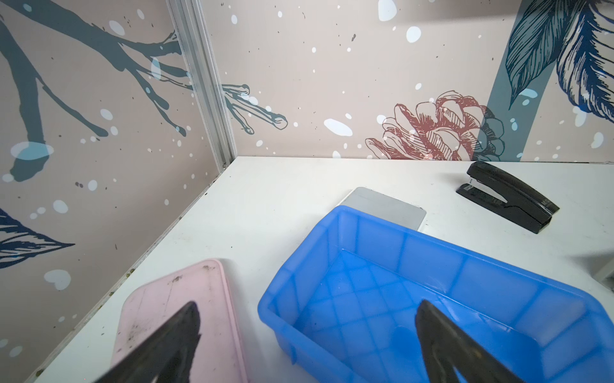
Prompt: Hey, is the hand aimed at the blue bin at (348, 289) to within about 4.5 centimetres?
Response: Nope.

Prompt: How far forward, along the gripper's axis, is the blue bin at (348, 289) from the tips of the jaws?
Response: Approx. 9 centimetres.

Prompt: In order to align with the black stapler at (525, 208), should the arm translate left or right?
Response: I'm going with right.

Prompt: Is the black stapler at (525, 208) beyond where the jaws end up after a 30 centimetres advance along their pointing direction?
Response: Nope.

